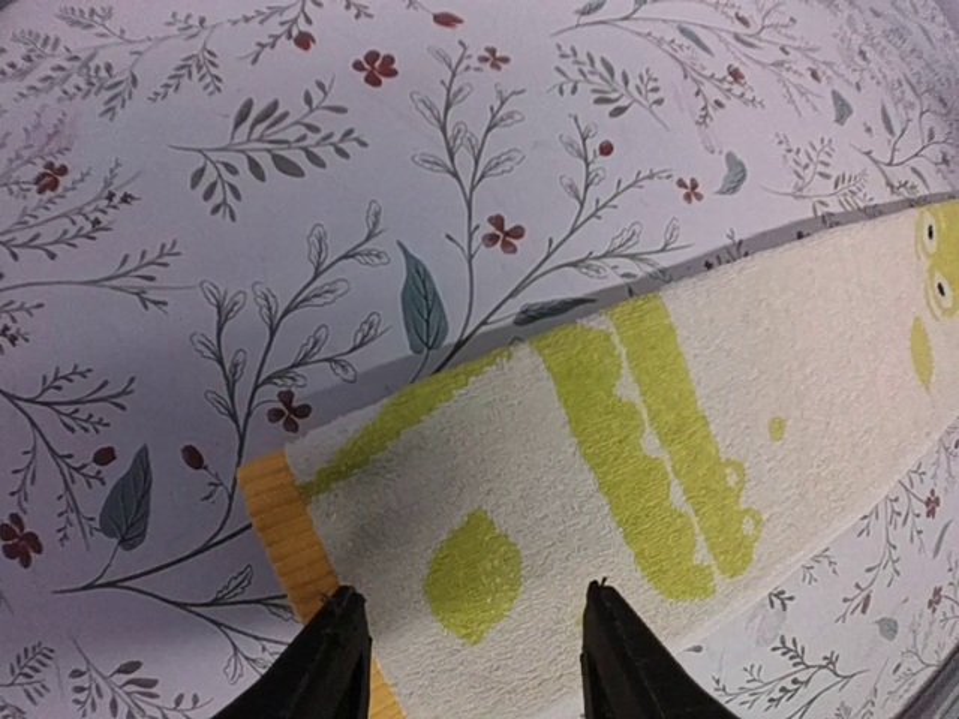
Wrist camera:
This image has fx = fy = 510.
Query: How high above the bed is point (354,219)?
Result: about 0.000 m
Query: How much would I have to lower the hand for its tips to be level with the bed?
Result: about 0.052 m
